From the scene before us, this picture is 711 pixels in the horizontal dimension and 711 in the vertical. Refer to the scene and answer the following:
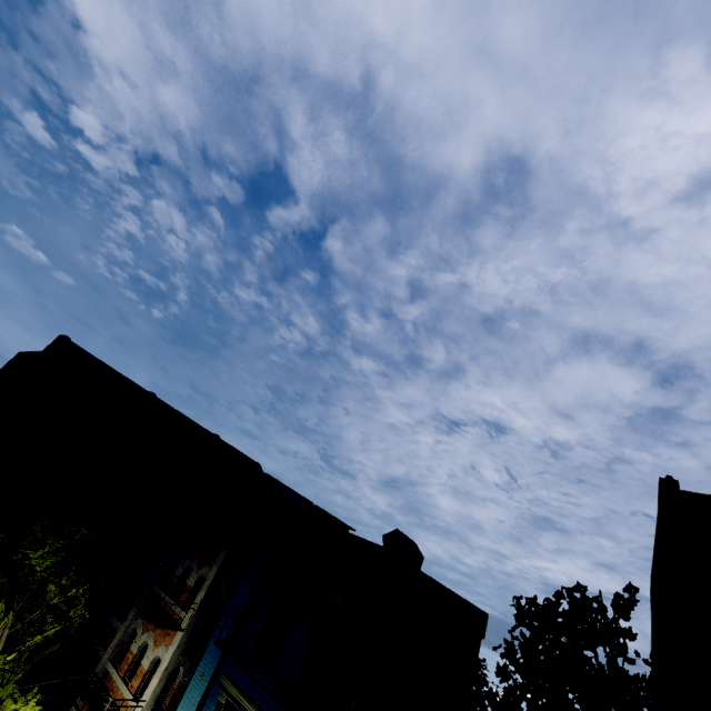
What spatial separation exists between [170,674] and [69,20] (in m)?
116

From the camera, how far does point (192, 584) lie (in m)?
13.1

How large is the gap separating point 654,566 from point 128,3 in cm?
12167

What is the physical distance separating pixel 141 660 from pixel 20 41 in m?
113

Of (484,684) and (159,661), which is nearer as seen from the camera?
(484,684)

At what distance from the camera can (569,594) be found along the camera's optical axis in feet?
13.6

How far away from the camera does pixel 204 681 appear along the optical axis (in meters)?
10.2

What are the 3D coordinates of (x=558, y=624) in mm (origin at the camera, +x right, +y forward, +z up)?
(2408, 4223, -3200)

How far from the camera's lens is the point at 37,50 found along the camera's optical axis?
74312 mm

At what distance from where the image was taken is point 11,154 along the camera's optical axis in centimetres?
7975

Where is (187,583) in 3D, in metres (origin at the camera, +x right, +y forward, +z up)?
(-6.27, 13.23, -8.50)

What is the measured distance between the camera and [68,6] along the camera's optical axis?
241ft

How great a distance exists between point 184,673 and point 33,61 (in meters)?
114

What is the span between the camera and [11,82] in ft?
244

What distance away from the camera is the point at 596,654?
6.13 m

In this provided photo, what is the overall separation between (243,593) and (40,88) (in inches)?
4484

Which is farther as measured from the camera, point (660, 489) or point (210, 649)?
point (210, 649)

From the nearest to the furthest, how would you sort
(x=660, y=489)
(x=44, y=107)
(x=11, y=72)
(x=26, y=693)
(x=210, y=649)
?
(x=660, y=489) < (x=210, y=649) < (x=26, y=693) < (x=11, y=72) < (x=44, y=107)

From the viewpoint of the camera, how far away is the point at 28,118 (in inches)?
3103

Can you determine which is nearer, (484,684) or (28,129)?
(484,684)

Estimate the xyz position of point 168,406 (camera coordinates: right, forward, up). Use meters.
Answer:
(-11.20, 21.27, -3.02)

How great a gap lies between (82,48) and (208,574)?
113488 millimetres

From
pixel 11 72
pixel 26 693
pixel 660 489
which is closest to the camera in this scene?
pixel 660 489
